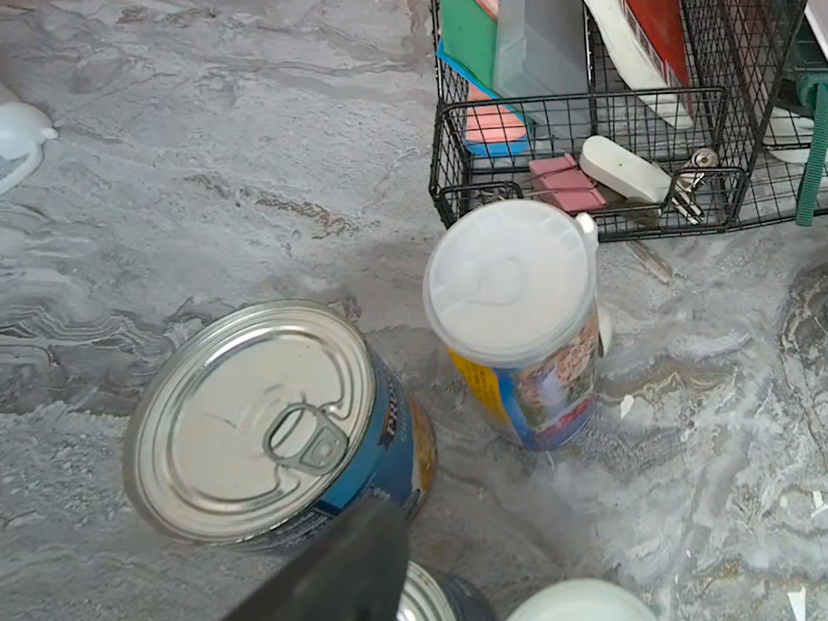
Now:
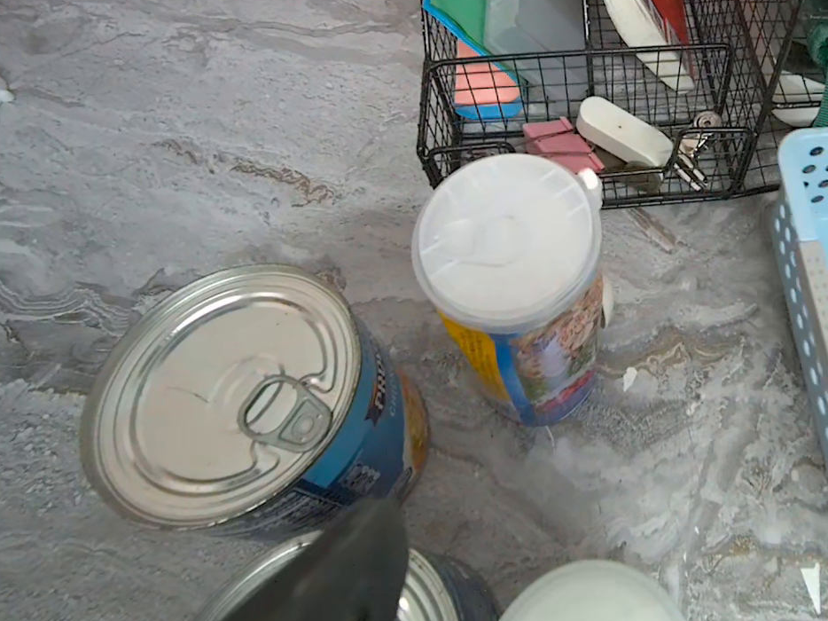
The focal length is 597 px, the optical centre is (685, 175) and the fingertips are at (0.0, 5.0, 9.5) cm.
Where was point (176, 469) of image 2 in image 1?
[208, 489]
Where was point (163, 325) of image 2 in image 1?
[197, 355]
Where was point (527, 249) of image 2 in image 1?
[528, 289]
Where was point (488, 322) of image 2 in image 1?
[491, 357]
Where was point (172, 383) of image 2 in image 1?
[205, 410]
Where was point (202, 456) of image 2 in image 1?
[231, 477]
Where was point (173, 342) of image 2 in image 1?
[206, 372]
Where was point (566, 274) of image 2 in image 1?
[564, 313]
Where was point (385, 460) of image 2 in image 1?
[395, 483]
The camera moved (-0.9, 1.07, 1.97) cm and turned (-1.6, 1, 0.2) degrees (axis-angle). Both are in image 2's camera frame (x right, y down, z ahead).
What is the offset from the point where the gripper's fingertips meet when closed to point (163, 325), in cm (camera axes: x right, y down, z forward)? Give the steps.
Match in image 1: (197, 355)
Lens distortion: small
Without the rotation = (197, 355) rotated by (1.6, -1, -0.2) degrees = (184, 341)
Disparity in x = 184 - 163 = 21 px
Pixels from centre = 184 - 685 = -501 px
Depth = (focal length * move right - pixels from centre * move ahead) / disparity = (597 * (-0.9) - (-501) * 1.97) / 21 = (-537.3 - (-986.97)) / 21 = 449.67 / 21 = 21.4 cm
Right of the camera: about -18.7 cm
Down from the camera: about 5.0 cm
Offset = (right, down, depth) - fingertips = (-18.7, 5.0, 21.4) - (0.0, 5.0, 9.5) = (-18.7, 0.0, 11.9) cm
Between the fingers? no
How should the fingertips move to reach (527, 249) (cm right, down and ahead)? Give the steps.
Match in image 1: (528, 289)
Lens distortion: small, but non-square pixels can throw off triangulation
Estimated depth: about 21.2 cm
Right of the camera: about -5.6 cm
Down from the camera: about 2.4 cm
Offset = (right, down, depth) - fingertips = (-5.6, 2.4, 21.2) - (0.0, 5.0, 9.5) = (-5.6, -2.6, 11.7) cm
Between the fingers? no
